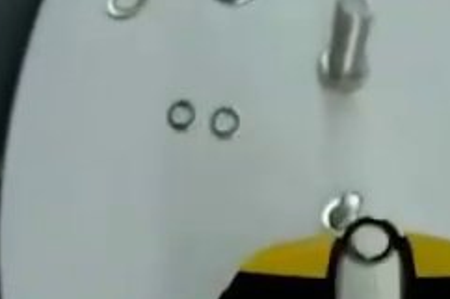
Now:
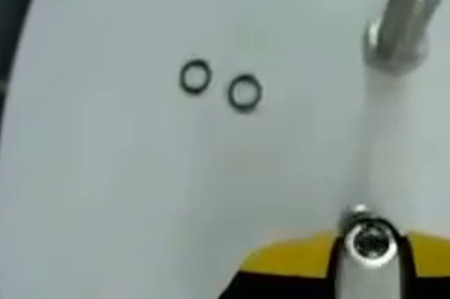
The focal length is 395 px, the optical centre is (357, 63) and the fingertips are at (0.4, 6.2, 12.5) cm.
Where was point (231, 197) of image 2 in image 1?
[221, 212]
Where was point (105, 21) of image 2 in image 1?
[93, 78]
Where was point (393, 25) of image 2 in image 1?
[339, 50]
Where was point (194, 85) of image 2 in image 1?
[180, 122]
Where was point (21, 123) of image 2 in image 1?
[21, 166]
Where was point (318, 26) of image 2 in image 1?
[279, 63]
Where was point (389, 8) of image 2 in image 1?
[335, 37]
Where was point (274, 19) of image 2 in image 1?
[241, 61]
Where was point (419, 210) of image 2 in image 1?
[399, 212]
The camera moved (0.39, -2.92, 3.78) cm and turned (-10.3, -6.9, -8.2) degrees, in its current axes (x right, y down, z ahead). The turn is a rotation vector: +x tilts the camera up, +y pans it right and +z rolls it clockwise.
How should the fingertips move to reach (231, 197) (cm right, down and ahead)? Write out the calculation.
Same point in image 1: (221, 212)
Lens distortion: significant, but it mostly cancels in the depth
Corrected for the turn = (221, 212) rotated by (10.3, 6.9, 8.2) degrees = (264, 116)
Disparity in y = 116 - 197 = -81 px
Pixels from centre = 116 - 63 = 53 px
Depth = (focal length × move down - pixels from centre × move ahead) / disparity = (395 × (-2.92) - 53 × 3.78) / (-81) = (-1153.4 - 200.34) / (-81) = -1353.74 / (-81) = 16.7 cm
Right of the camera ≈ -5.8 cm
Down from the camera ≈ 6.1 cm
Offset = (right, down, depth) - fingertips = (-5.8, 6.1, 16.7) - (0.4, 6.2, 12.5) = (-6.2, -0.1, 4.2) cm
Is that point where the fingertips would close? no
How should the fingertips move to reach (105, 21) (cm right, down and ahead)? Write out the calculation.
Same point in image 1: (93, 78)
Lens distortion: too large to triangulate
Depth by eye ≈ 19.6 cm
Right of the camera ≈ -14.7 cm
Down from the camera ≈ -2.5 cm
Offset = (right, down, depth) - fingertips = (-14.7, -2.5, 19.6) - (0.4, 6.2, 12.5) = (-15.1, -8.7, 7.1) cm
Is that point where the fingertips would close? no
